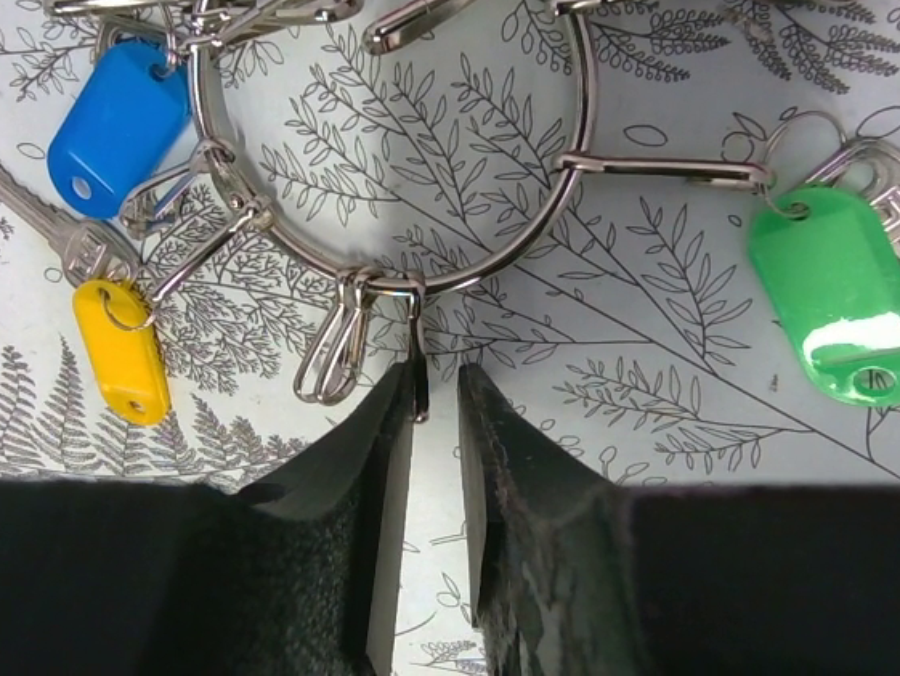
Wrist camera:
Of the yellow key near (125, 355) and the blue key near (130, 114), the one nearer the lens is the blue key.
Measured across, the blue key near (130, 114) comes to 2cm.
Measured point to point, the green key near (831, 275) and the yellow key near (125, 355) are 17cm apart.
